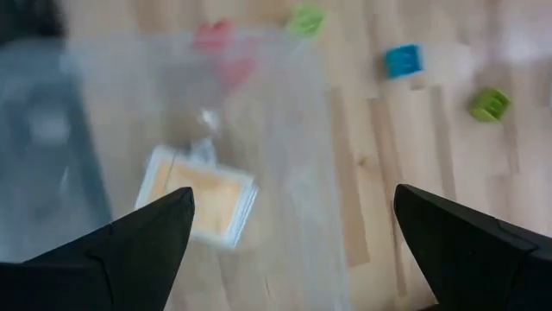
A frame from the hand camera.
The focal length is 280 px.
**Between the small blue block at x=403, y=57 and the small green plastic block at x=492, y=103, which would min() with key set to pixel x return, the small blue block at x=403, y=57 or the small green plastic block at x=492, y=103?**
the small blue block

**If the robot grabbed at the view's centre and missed the small blue block at x=403, y=57, on which side of the small blue block at x=403, y=57 did that attempt land, left or right?**
left

